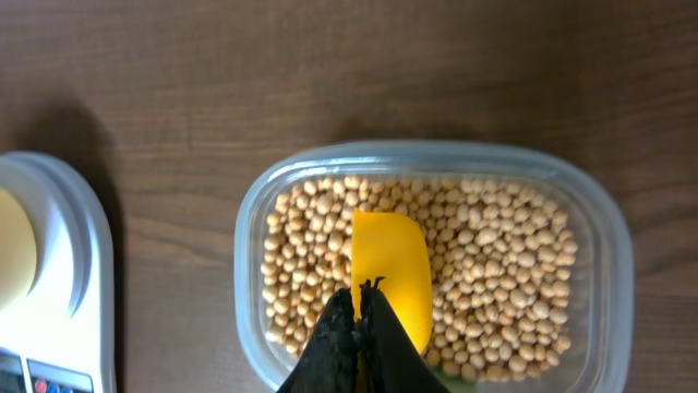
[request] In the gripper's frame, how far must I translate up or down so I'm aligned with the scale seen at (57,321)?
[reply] Down by 0.119 meters
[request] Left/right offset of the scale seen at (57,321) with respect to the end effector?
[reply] Left by 0.211 meters
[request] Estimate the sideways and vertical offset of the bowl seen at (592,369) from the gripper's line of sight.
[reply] Right by 0.095 meters / down by 0.045 meters
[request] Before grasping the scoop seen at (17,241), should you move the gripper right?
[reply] No
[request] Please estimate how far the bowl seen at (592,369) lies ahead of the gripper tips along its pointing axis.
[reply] 0.023 meters
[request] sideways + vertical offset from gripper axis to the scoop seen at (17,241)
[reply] Left by 0.222 meters / down by 0.056 meters
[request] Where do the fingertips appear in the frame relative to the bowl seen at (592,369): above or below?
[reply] Above
